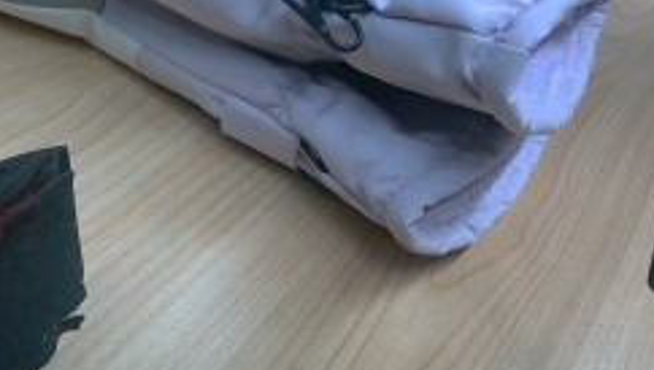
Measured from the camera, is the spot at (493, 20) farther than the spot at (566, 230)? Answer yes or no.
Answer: no
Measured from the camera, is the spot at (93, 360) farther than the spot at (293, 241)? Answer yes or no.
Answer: no
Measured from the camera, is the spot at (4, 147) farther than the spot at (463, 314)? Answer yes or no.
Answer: yes
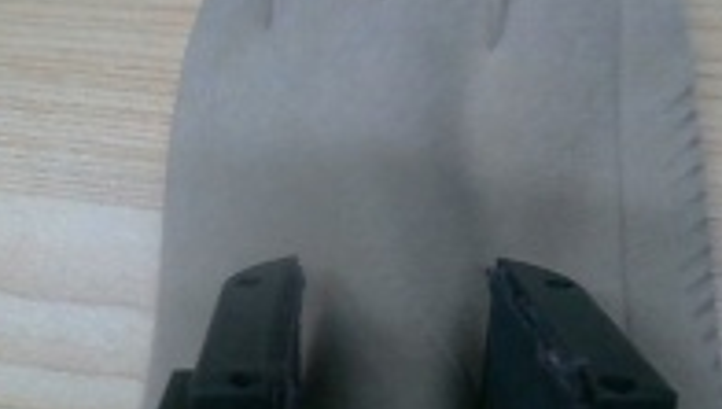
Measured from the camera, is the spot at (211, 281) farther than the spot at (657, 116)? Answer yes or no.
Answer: no
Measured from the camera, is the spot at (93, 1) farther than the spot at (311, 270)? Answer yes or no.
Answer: yes
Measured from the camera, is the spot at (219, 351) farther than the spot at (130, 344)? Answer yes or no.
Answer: no
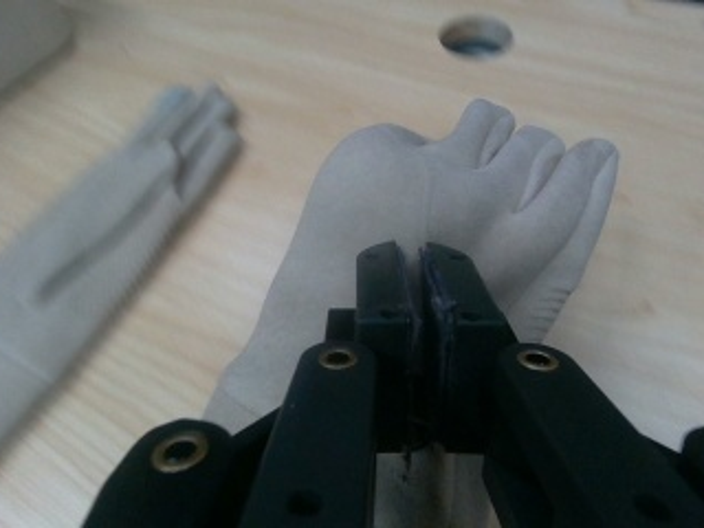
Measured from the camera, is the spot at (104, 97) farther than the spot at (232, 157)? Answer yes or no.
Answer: yes
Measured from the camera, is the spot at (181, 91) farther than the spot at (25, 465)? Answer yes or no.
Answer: yes
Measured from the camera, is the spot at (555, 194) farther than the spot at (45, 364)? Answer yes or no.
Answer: no
